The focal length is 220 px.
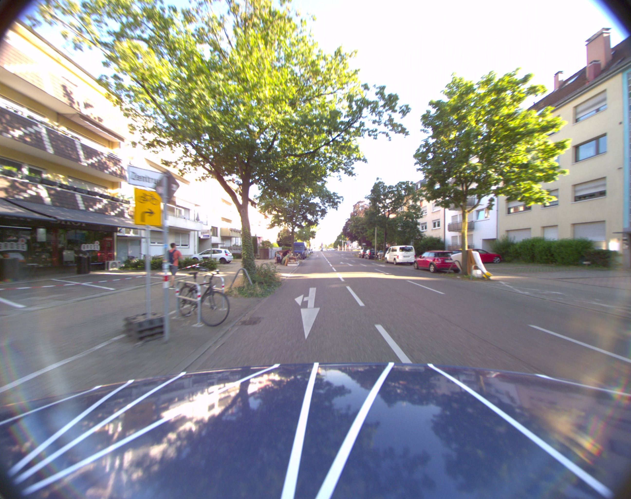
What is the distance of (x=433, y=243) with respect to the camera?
31645 millimetres

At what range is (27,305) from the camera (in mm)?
6379

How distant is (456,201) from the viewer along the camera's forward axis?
12501 mm

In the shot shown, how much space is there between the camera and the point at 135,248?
1723 centimetres

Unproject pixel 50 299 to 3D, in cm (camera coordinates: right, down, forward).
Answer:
(-840, 150, 699)

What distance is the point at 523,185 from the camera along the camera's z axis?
39.6ft

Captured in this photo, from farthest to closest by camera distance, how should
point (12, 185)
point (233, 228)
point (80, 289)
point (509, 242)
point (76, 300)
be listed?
point (233, 228), point (509, 242), point (12, 185), point (80, 289), point (76, 300)

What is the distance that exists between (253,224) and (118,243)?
32.8m

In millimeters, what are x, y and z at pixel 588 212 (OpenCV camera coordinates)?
(18172, -2654, 14834)

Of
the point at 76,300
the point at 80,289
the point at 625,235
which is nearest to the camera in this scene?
the point at 76,300

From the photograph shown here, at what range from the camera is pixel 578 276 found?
1167cm

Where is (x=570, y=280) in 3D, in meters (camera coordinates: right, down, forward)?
(12.34, 1.37, 10.78)

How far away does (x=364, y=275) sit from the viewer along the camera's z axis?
12454 mm

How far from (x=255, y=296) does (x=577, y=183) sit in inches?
890

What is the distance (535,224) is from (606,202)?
15.3 feet

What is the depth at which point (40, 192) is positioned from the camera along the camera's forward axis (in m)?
10.1

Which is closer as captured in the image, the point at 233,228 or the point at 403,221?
the point at 403,221

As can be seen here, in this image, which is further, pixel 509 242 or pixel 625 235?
pixel 509 242

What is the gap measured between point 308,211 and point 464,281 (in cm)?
1445

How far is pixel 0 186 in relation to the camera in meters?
8.81

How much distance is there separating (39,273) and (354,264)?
803 inches

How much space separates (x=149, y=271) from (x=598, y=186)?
1179 inches

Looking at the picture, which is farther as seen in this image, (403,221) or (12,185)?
(403,221)
